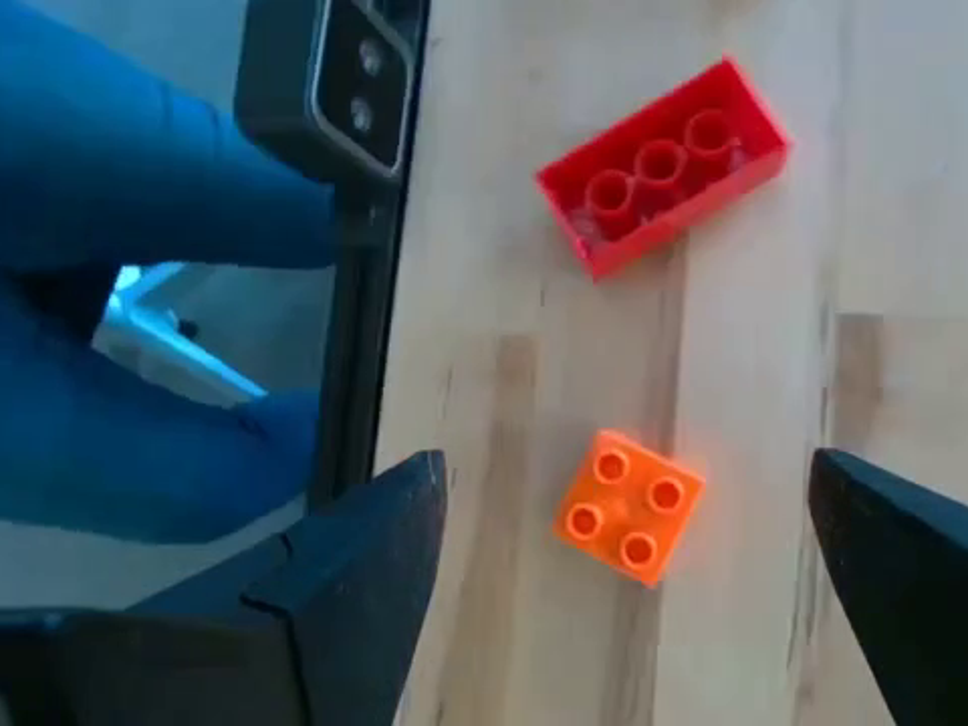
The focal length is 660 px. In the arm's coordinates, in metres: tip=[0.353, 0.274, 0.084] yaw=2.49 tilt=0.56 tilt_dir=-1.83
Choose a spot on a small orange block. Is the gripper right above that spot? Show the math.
Small orange block: at (632, 507)
Spot straight below the gripper: (673, 472)
Error right in the picture ~ -0.012 m
Error up in the picture ~ -0.009 m
Picture right, in the arm's axes = (cos(yaw), sin(yaw)) = (cos(2.49), sin(2.49)) = (-0.795, 0.606)
Picture up, in the arm's axes = (-sin(yaw), cos(yaw)) = (-0.606, -0.795)
Move = error right * picture right + error up * picture up = -0.012 * (-0.795, 0.606) + (-0.009) * (-0.606, -0.795) = (0.015, 0.000) m
Target = tip + move = (0.353, 0.274) + (0.015, 0.000) = (0.368, 0.274) m
Length of the move = sqrt(0.015**2 + 0.000**2) = 0.015 m
Lined up (within 0.02 m)? 0.015 < 0.02, so yes
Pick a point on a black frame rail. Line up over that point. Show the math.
Black frame rail: at (370, 303)
Spot straight below the gripper: (673, 472)
Error right in the picture ~ -0.100 m
Error up in the picture ~ 0.054 m
Picture right, in the arm's axes = (cos(yaw), sin(yaw)) = (cos(2.49), sin(2.49)) = (-0.795, 0.606)
Picture up, in the arm's axes = (-sin(yaw), cos(yaw)) = (-0.606, -0.795)
Move = error right * picture right + error up * picture up = -0.100 * (-0.795, 0.606) + 0.054 * (-0.606, -0.795) = (0.047, -0.104) m
Target = tip + move = (0.353, 0.274) + (0.047, -0.104) = (0.400, 0.170) m
Length of the move = sqrt(0.047**2 + (-0.104)**2) = 0.114 m
Lined up to begin with (within 0.02 m)? 0.114 >= 0.02, so no
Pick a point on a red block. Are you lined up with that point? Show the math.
Red block: at (662, 162)
Spot straight below the gripper: (673, 472)
Error right in the picture ~ -0.003 m
Error up in the picture ~ 0.087 m
Picture right, in the arm's axes = (cos(yaw), sin(yaw)) = (cos(2.49), sin(2.49)) = (-0.795, 0.606)
Picture up, in the arm's axes = (-sin(yaw), cos(yaw)) = (-0.606, -0.795)
Move = error right * picture right + error up * picture up = -0.003 * (-0.795, 0.606) + 0.087 * (-0.606, -0.795) = (-0.050, -0.071) m
Target = tip + move = (0.353, 0.274) + (-0.050, -0.071) = (0.303, 0.203) m
Length of the move = sqrt((-0.050)**2 + (-0.071)**2) = 0.087 m
Lined up (within 0.02 m)? 0.087 >= 0.02, so no
